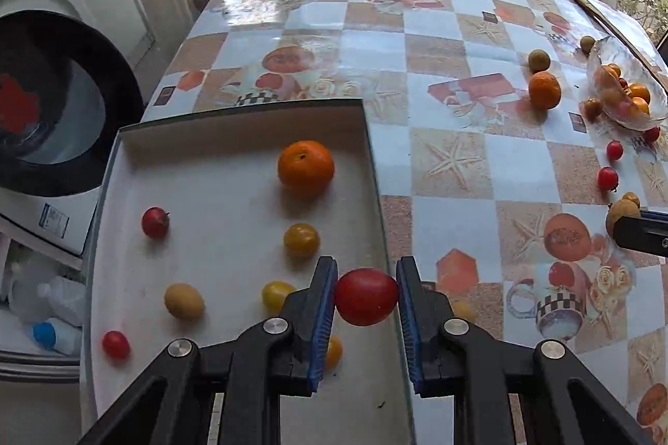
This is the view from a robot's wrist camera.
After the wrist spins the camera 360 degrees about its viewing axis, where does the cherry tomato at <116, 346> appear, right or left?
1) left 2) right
1) left
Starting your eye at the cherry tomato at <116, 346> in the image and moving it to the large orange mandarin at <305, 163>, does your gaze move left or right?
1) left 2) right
2) right
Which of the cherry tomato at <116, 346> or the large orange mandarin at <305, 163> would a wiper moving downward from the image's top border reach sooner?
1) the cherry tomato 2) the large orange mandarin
2) the large orange mandarin
